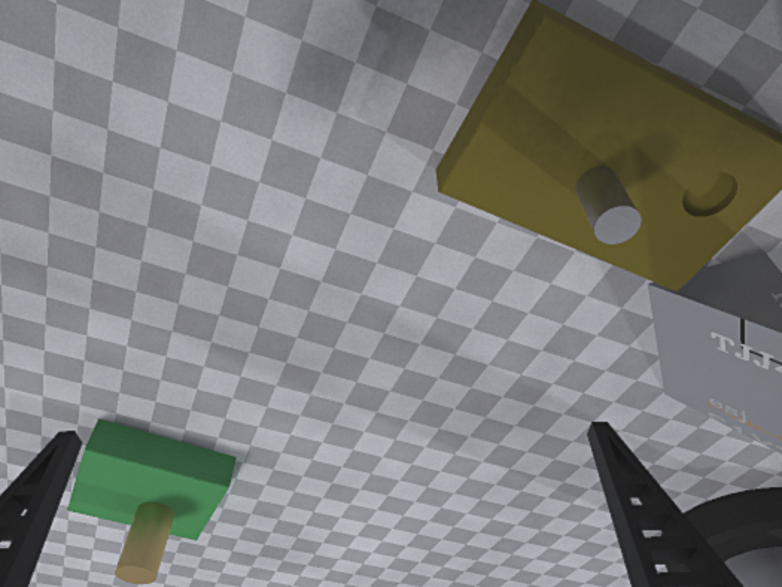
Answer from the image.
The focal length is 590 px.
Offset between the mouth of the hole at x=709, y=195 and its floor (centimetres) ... 0.3 centimetres
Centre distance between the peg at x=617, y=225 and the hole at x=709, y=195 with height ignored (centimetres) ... 3.3 centimetres
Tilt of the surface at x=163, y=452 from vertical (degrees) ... 0 deg
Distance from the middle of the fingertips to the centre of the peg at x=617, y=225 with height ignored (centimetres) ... 7.2 centimetres
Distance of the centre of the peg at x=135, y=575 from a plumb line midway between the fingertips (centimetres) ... 18.3 centimetres
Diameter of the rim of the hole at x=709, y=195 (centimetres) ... 1.5 centimetres
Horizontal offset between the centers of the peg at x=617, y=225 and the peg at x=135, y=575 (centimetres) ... 24.1 centimetres
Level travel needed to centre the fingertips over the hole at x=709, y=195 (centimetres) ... 10.4 centimetres
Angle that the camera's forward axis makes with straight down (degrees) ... 40 deg
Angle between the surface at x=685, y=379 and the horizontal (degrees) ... 53 deg
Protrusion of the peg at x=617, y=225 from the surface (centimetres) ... 2.1 centimetres
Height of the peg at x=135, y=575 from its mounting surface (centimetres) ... 3.0 centimetres
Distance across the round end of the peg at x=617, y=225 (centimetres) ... 1.1 centimetres
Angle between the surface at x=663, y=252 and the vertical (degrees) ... 90 deg
